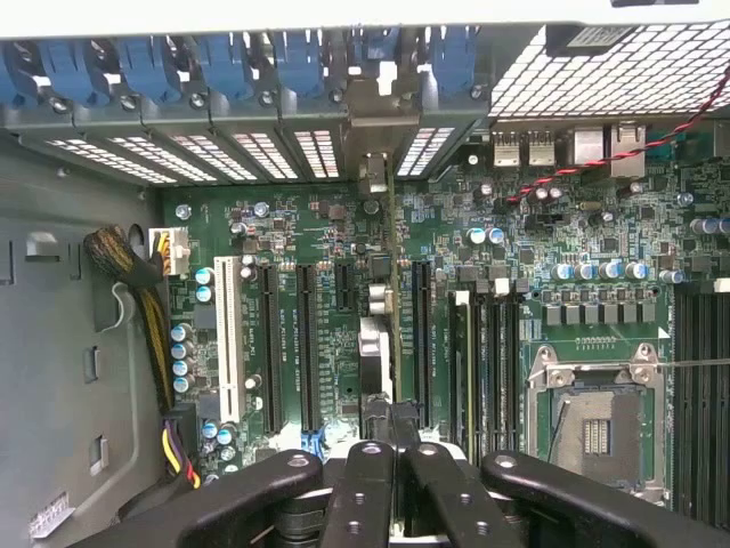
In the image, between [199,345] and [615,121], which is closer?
[615,121]

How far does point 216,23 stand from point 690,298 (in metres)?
0.266

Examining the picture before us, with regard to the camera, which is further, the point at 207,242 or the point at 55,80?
the point at 207,242

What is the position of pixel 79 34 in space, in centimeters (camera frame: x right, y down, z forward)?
(-5.8, -5.0, 9.0)

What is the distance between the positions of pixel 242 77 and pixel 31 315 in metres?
0.109

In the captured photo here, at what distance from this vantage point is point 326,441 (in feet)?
0.803

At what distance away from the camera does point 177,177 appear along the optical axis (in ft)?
0.705

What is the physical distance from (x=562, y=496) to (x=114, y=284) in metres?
0.185

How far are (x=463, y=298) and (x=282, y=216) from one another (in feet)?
0.343

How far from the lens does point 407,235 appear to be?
0.794ft

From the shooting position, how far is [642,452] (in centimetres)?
24.6

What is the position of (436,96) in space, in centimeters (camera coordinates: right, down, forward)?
(2.1, -5.4, 13.1)

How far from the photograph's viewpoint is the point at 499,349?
0.794 ft

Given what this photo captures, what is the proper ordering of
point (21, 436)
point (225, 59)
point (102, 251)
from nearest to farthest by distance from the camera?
point (225, 59), point (21, 436), point (102, 251)

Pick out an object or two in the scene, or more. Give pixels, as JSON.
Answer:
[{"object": "thin dark gpu card", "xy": [389, 341]}]

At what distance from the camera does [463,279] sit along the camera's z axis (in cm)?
23.9

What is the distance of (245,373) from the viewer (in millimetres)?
242

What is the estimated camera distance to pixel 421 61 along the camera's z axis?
12.7 cm
